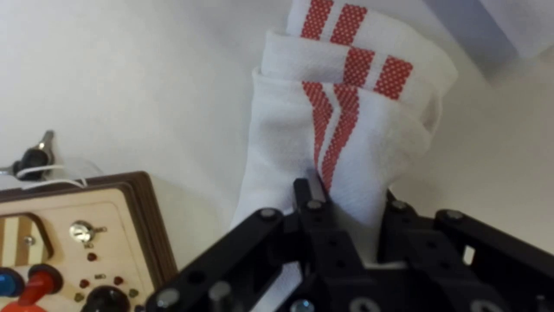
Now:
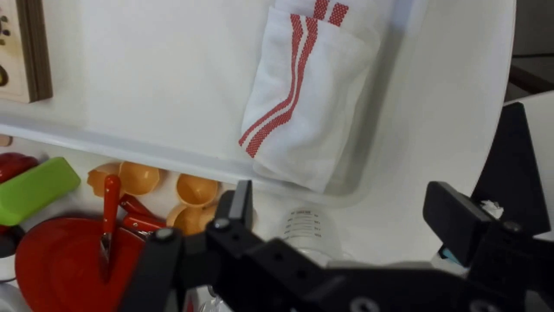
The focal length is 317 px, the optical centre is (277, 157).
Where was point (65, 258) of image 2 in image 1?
out of view
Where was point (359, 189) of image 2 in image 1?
out of view
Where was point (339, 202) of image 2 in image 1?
out of view
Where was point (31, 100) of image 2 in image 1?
out of view
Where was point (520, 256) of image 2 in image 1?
on the gripper
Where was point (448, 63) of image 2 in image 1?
out of view
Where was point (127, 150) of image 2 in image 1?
out of view
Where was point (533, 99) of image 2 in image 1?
out of view
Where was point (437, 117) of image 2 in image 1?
out of view
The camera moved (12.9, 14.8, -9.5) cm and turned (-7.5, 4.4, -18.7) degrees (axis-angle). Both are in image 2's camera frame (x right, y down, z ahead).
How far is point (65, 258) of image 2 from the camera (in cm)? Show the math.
Same point in image 1: out of view, so can't triangulate
Depth by eye ≈ 45.0 cm
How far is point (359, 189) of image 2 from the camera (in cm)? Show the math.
Same point in image 1: out of view, so can't triangulate
Depth by eye ≈ 33.8 cm
